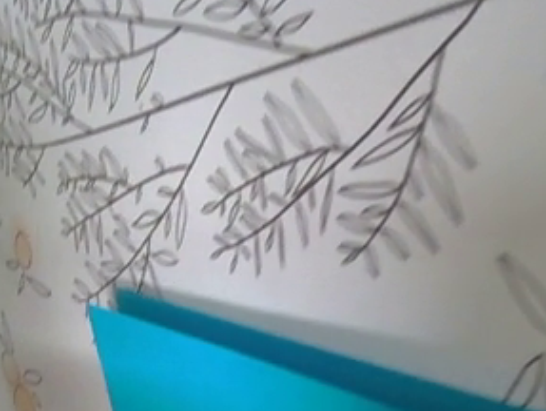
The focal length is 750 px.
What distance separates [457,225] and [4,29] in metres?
0.114

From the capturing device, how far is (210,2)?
4.07 inches

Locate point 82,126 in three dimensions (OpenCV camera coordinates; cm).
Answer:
(-3.3, -1.3, 13.7)

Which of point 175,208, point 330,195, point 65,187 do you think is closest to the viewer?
point 330,195

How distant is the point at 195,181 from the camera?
0.366 feet

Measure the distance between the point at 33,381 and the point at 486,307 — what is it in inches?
5.19

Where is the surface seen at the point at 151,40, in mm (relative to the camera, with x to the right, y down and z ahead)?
(-17, -24, 116)

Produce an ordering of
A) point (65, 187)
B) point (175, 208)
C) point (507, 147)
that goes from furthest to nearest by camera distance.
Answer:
point (65, 187)
point (175, 208)
point (507, 147)

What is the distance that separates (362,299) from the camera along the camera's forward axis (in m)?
0.087

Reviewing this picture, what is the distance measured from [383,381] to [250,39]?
4.6 cm

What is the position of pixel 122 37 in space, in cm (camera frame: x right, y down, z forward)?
(-2.3, -2.6, 12.2)

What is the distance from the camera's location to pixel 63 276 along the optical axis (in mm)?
153

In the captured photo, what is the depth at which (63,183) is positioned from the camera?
14.7cm

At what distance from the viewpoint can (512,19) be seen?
2.67 inches

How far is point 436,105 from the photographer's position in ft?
0.249

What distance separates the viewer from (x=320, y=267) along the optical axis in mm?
93

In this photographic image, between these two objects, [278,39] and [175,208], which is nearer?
[278,39]

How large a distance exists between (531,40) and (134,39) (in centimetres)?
6.9

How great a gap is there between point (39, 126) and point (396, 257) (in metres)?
0.093

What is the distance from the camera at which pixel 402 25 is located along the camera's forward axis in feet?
0.256

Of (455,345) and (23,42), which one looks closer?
(455,345)

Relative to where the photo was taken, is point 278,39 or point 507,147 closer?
point 507,147
